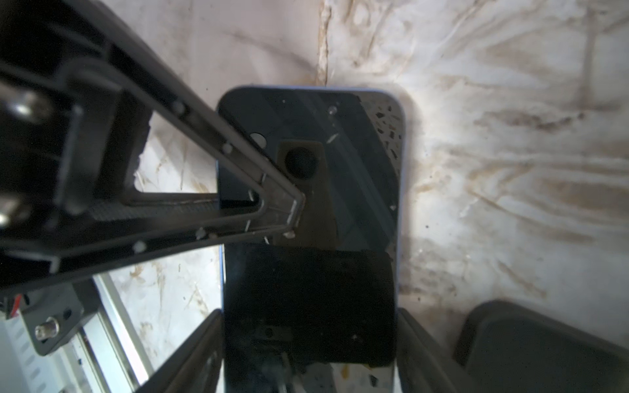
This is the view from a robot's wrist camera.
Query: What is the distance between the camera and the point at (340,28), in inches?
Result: The camera is 4.0 in from the point at (340,28).
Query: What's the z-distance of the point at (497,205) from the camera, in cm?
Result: The point at (497,205) sits about 8.6 cm away.
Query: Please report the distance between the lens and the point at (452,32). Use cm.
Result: Looks like 8.9 cm.
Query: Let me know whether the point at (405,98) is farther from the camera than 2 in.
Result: yes
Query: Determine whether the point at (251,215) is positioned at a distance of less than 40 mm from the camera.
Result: no
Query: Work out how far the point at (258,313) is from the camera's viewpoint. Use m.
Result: It's 0.091 m away.
